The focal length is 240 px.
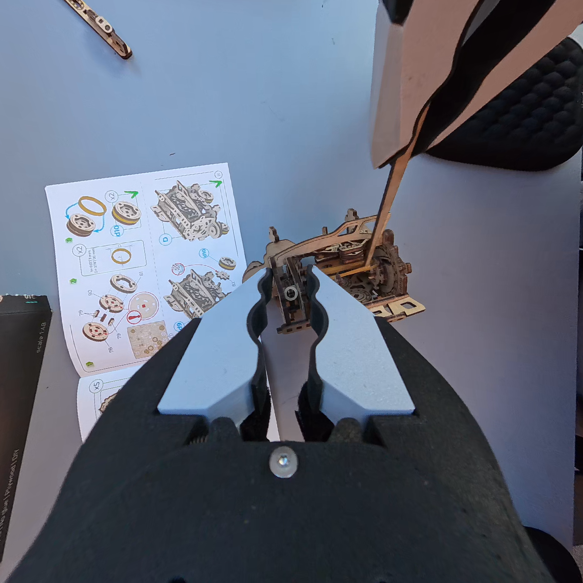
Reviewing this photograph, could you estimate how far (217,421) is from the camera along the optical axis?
0.06 m

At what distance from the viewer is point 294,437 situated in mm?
208

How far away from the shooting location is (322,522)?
1.67 inches

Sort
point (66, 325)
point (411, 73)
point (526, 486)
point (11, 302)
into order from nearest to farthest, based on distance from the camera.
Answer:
point (411, 73)
point (11, 302)
point (66, 325)
point (526, 486)

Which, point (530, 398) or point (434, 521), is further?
point (530, 398)

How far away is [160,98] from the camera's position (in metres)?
0.20

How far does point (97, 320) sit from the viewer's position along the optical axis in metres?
0.19

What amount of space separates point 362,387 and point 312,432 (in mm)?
165

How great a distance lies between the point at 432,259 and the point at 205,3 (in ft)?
0.98

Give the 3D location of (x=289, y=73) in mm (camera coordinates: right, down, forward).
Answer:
(-2, -193, 216)

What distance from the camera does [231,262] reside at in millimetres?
205

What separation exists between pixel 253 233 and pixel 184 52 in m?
0.16

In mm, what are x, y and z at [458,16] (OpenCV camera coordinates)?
(45, -74, 66)

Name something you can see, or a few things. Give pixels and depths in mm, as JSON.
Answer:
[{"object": "black box", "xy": [18, 378], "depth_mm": 171}, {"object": "open instruction sheet", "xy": [142, 258], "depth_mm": 197}, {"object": "loose wooden strip", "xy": [100, 28], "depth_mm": 193}, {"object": "wooden model", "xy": [340, 271], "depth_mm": 162}, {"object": "blue-grey table", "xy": [252, 94], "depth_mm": 213}]

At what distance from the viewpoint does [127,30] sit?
0.663 ft

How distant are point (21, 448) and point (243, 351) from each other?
0.762 ft

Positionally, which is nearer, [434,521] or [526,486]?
[434,521]

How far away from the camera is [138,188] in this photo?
7.87 inches
